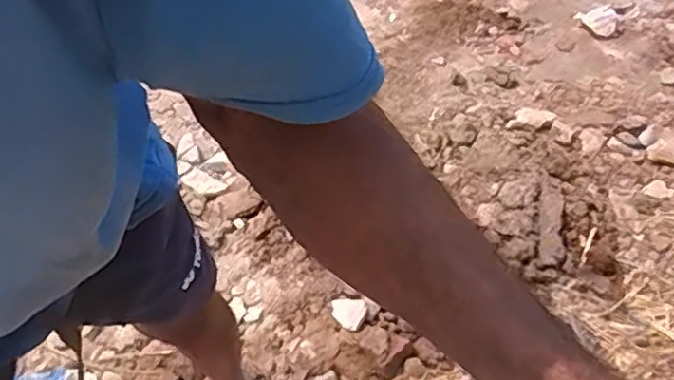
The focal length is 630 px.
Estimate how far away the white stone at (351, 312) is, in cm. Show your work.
Edges: (331, 312), (367, 312)
Actual size ~ 7.3 cm
Size in pixels = 367 - 331 = 36 px
Distance = focal length * actual size / size in pixels = 630 * 7.3 / 36 = 127.8 cm
